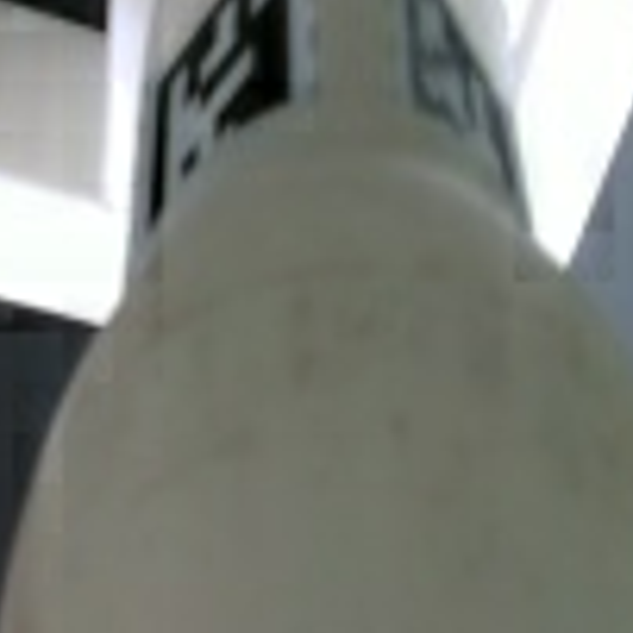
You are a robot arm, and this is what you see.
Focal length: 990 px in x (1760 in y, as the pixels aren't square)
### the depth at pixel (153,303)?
Roughly 7.2 centimetres.

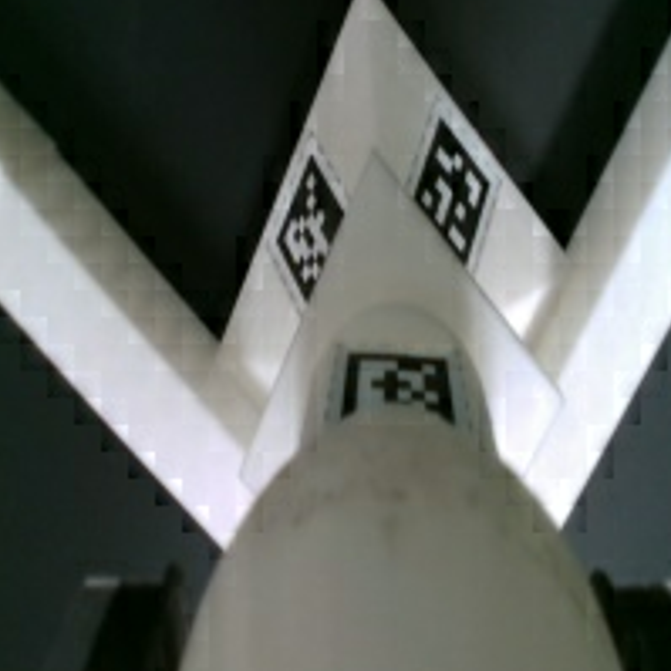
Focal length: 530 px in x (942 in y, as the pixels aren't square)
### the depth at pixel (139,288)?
Roughly 18.1 centimetres.

